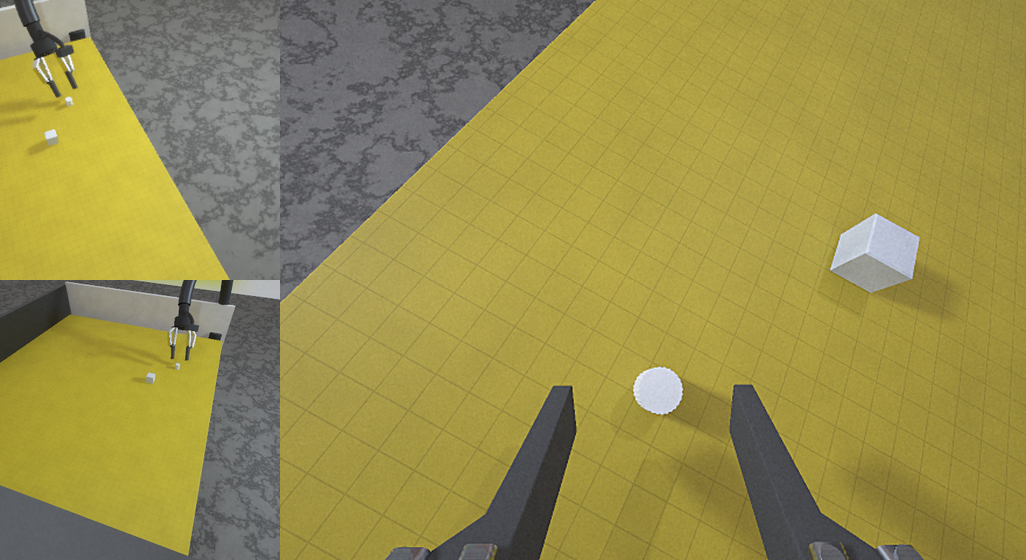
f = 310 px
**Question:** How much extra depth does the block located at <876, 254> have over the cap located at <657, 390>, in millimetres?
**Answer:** Just about 34 mm.

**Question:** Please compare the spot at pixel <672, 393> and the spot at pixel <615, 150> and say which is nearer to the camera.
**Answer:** The spot at pixel <672, 393> is closest.

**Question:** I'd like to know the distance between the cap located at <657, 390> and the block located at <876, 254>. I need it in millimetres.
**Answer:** That's roughly 141 mm.

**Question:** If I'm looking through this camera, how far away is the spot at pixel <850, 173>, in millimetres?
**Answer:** Close to 231 mm.

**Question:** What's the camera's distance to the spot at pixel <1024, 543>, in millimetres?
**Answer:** I'd estimate 167 mm.

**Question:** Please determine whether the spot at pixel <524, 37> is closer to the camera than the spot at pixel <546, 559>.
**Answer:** Nope.

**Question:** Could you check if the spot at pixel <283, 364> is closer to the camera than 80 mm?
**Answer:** Nope.

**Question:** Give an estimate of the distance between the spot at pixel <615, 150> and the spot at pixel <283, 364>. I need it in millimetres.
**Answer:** Roughly 193 mm in a straight line.

